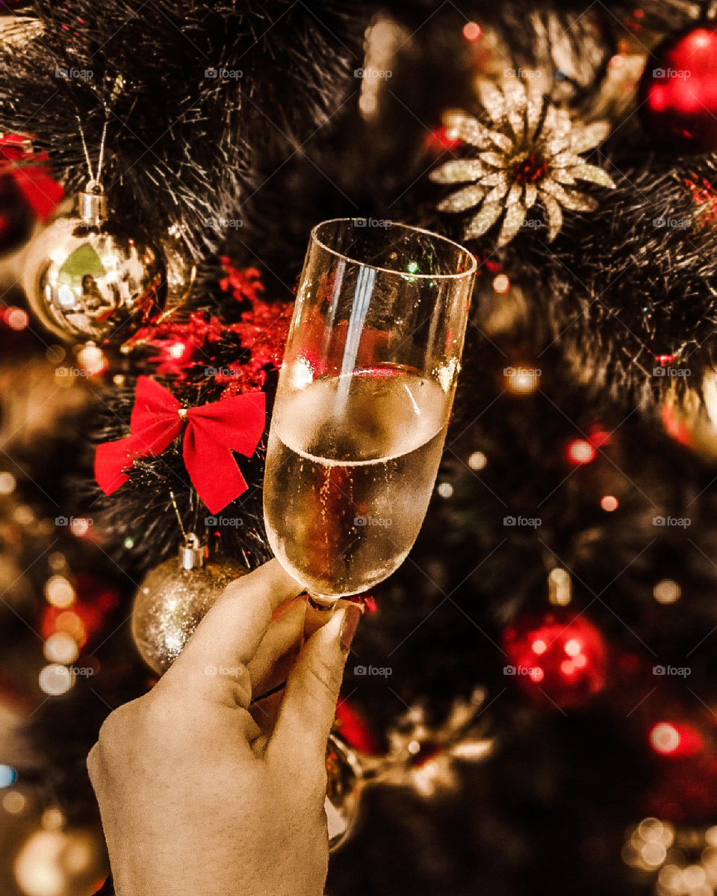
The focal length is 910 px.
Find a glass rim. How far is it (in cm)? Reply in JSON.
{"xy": [390, 269], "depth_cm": 31.2}
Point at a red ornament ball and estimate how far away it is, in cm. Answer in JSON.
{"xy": [556, 658], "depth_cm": 42.9}
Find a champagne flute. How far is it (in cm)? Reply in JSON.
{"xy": [363, 402], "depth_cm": 29.3}
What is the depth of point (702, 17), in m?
0.318
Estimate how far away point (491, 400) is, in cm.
37.8
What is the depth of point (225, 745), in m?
0.292
